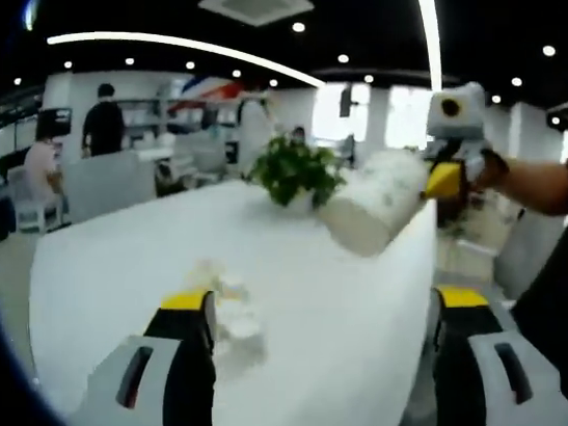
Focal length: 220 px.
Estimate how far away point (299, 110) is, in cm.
611.9
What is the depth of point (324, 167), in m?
0.83
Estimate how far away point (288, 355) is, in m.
0.31
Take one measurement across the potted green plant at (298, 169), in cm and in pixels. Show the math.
Actual size ~ 27.8 cm
Edge pixels: (273, 200), (318, 147)
Size in the image = sqrt((318 - 273)**2 + (200 - 147)**2) = 70 px
